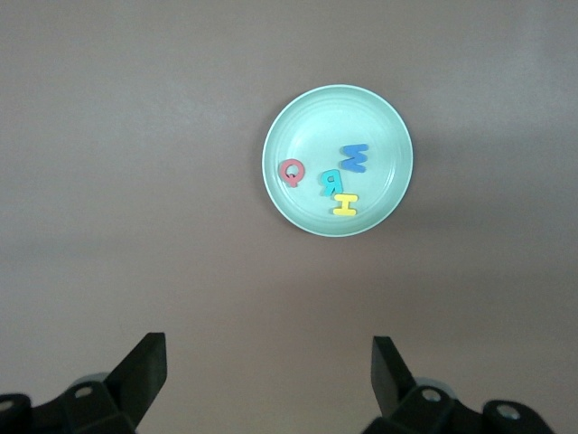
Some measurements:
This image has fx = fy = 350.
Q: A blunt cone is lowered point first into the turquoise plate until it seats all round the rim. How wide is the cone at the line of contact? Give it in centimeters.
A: 18.9 centimeters
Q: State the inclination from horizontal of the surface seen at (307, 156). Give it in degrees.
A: 1 degree
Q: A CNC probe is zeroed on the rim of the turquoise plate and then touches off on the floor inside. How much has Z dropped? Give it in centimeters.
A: 2.2 centimeters
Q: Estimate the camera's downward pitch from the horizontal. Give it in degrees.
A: 77 degrees
